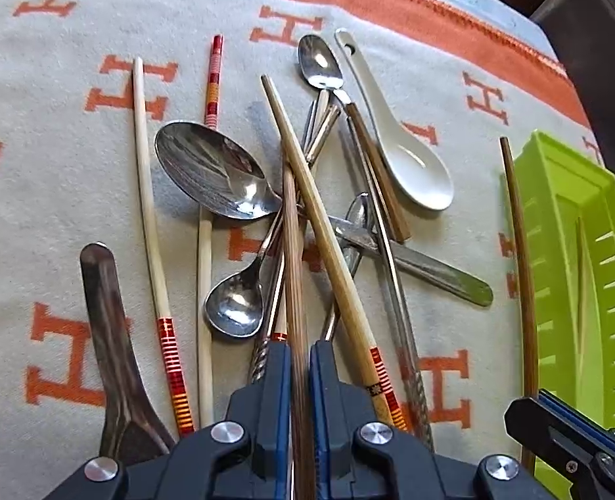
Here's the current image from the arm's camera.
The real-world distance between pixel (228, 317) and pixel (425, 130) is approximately 18 cm.
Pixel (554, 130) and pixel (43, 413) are 45 cm apart.
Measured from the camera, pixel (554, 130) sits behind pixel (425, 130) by 7 cm.
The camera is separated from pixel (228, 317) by 17 cm.
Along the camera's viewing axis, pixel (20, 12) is 19 cm out.
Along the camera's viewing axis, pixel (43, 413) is 13 cm out.
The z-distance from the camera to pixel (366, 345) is 17 cm.
